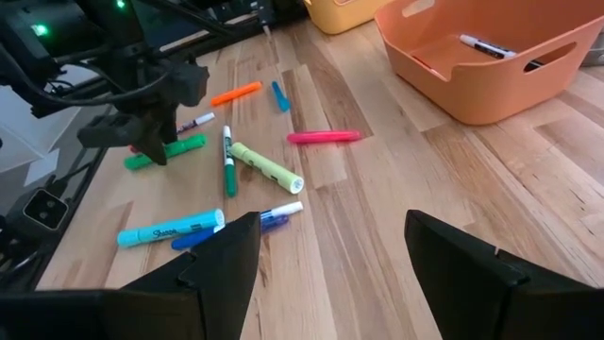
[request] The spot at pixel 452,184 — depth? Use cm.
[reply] 27.0 centimetres.
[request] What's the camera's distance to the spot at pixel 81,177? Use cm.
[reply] 47.0 centimetres.
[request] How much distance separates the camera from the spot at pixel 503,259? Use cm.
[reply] 6.9 centimetres.
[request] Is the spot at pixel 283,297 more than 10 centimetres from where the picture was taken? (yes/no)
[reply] Yes.
